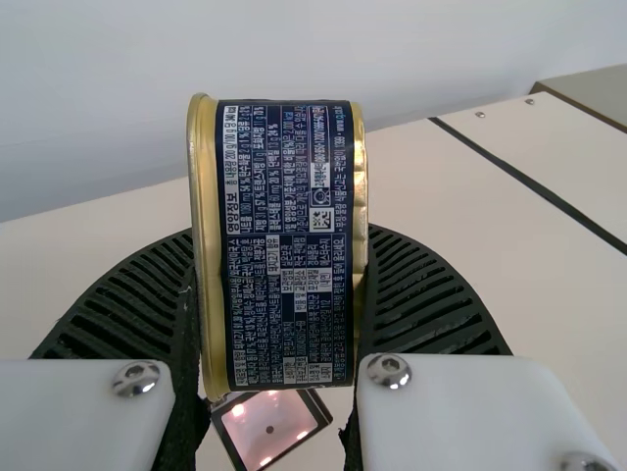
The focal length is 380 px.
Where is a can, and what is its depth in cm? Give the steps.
Location: (279, 167)
Opposite edges: (274, 101), (290, 388)
Apparent span = sqrt((290 - 274)**2 + (388 - 101)**2) = 287 px
Physical span ~ 8.0 cm
Depth = focal length * physical span / apparent span = 380 * 8.0 / 287 = 10.6 cm
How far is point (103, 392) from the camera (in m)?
0.064
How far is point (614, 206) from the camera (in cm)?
44.3
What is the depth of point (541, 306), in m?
0.324
